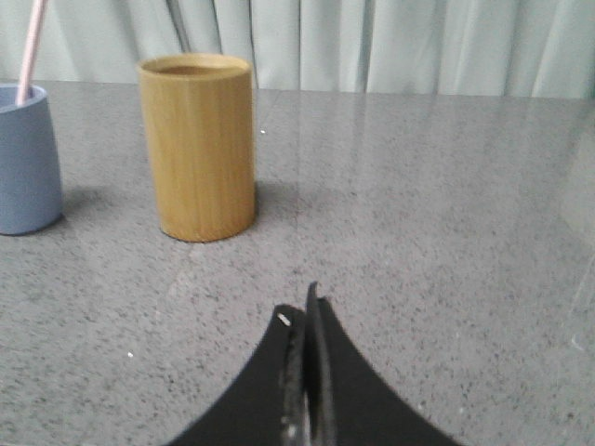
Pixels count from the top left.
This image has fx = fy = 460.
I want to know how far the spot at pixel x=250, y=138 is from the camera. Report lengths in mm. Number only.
353
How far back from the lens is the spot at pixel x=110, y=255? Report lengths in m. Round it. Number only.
0.35
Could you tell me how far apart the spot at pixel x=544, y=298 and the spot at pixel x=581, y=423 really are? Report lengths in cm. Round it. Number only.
10
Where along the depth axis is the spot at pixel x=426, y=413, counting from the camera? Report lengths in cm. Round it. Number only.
23
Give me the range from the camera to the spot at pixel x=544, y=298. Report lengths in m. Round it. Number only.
0.31
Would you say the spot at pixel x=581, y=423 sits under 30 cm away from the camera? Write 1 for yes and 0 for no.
1
